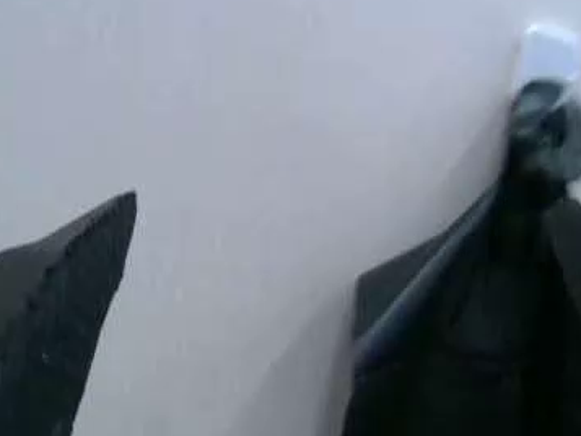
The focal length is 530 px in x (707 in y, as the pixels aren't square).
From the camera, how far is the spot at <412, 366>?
approx. 39.4 cm

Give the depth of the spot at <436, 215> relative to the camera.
approx. 43.2 cm

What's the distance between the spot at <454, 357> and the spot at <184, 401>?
approx. 21.6 cm

